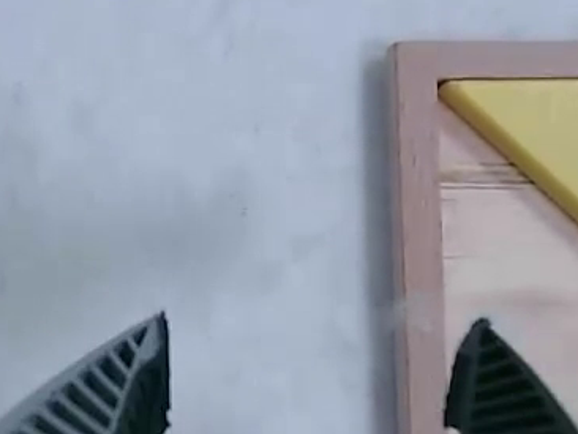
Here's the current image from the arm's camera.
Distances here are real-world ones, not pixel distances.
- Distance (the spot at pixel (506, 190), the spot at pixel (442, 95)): 2.7 cm
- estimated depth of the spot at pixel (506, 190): 17.9 cm
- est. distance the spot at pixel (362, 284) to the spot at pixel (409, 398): 2.8 cm
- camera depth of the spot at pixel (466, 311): 17.7 cm
